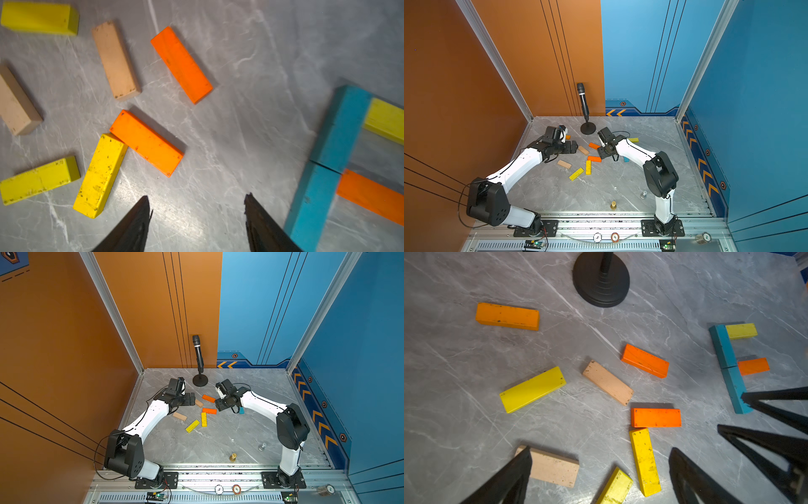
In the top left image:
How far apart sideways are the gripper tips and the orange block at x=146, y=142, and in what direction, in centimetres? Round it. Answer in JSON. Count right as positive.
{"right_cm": -6}
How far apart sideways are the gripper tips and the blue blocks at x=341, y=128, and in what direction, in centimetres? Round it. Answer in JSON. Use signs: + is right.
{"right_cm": 16}
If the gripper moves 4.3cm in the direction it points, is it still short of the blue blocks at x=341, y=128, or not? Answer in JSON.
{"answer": true}
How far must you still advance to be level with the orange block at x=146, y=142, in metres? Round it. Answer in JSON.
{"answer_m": 0.08}
